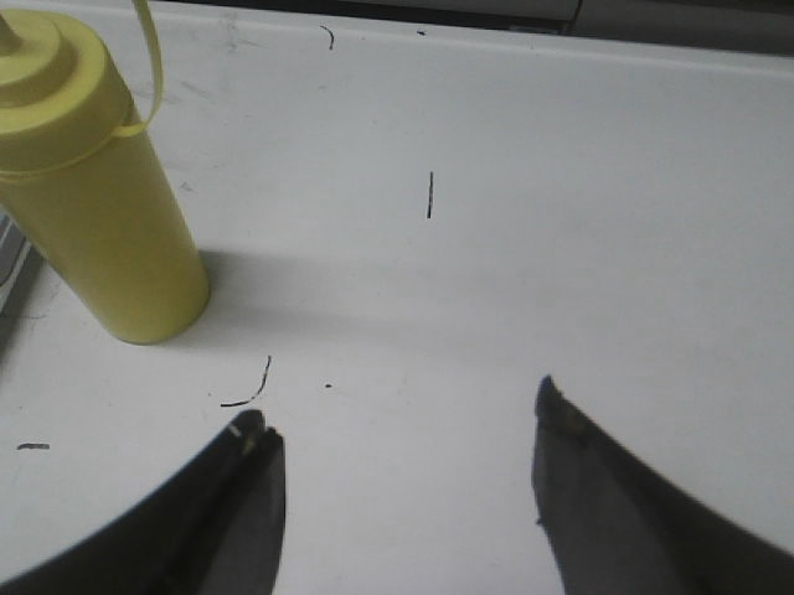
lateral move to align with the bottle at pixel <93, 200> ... left 12 centimeters
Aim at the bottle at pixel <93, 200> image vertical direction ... up
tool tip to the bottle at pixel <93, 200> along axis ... 13 centimeters
